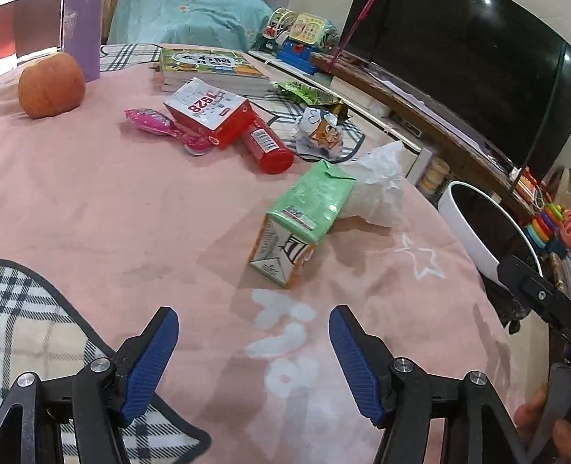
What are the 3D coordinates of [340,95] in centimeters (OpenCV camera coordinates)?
(27.8, -65.2, 121.7)

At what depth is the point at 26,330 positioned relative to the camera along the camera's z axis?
3.67 inches

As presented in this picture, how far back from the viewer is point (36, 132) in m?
0.195

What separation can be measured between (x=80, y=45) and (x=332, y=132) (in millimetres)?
378

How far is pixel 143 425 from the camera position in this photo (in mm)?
93

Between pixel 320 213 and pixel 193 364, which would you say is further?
pixel 320 213

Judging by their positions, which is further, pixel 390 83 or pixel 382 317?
pixel 390 83

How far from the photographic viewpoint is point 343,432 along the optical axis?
4.69 inches

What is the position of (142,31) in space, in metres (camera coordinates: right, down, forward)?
(-0.843, -1.283, 1.248)

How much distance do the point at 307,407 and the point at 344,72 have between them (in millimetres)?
1342

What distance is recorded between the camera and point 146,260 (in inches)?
6.06

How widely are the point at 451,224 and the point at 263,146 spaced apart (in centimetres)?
23.0

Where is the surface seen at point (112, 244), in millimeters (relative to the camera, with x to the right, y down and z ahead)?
(-109, 7, 152)

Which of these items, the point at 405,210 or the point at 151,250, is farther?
the point at 405,210

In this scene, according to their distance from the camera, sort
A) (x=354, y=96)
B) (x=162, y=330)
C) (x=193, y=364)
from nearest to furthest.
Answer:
(x=162, y=330), (x=193, y=364), (x=354, y=96)

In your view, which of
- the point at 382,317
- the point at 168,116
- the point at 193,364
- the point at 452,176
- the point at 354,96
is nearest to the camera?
the point at 193,364

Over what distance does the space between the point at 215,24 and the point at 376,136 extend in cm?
110.5

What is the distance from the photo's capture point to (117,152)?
0.213m

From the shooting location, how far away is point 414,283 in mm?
214

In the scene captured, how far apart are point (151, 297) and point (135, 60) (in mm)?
490

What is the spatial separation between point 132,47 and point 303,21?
48.53 inches

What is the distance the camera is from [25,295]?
105 millimetres

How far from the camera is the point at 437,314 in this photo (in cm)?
19.9
